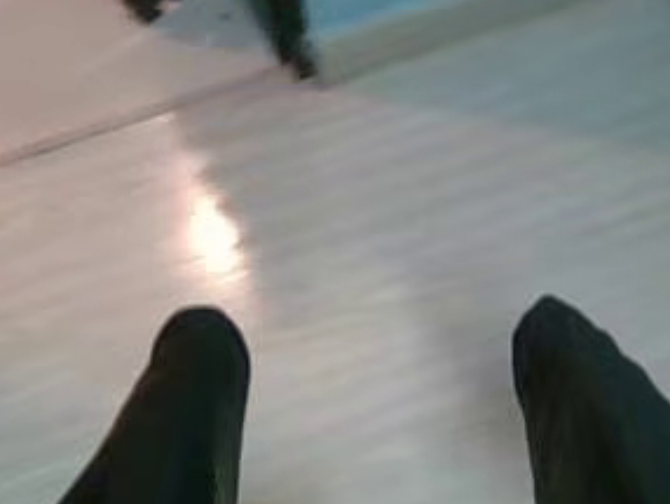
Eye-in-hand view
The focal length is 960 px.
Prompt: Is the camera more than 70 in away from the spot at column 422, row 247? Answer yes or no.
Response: No.

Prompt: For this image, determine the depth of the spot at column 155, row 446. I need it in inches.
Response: 3.0 in.

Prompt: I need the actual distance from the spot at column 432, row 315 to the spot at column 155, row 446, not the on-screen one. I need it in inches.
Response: 29.1 in.

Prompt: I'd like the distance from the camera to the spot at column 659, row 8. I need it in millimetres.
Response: 985 mm.

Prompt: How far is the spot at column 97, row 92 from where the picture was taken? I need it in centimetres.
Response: 101.1 cm.

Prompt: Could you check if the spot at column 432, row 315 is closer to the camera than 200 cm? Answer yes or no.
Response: Yes.

